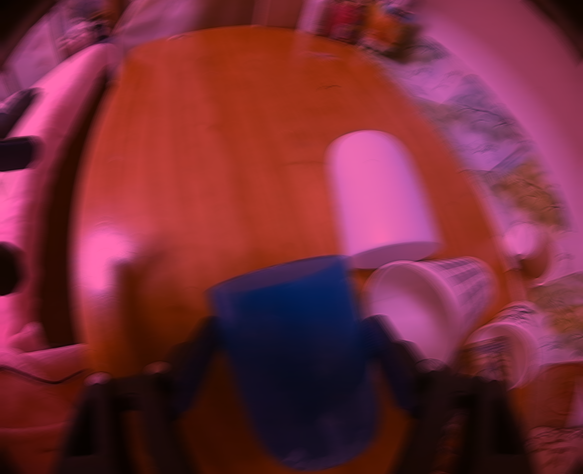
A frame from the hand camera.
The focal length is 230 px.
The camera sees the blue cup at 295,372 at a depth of 7.5cm.
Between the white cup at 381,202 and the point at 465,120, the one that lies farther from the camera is the point at 465,120.
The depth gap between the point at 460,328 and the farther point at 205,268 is 5.5cm.
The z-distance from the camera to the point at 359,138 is 14.1cm.
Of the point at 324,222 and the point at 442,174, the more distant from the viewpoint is the point at 442,174.
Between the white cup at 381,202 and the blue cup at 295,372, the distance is 9.5cm.
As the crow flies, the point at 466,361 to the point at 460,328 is 6.6cm.
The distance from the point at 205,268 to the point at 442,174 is 26.5cm.
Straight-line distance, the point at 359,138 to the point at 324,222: 6.5cm.
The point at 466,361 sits 11.1cm from the camera.
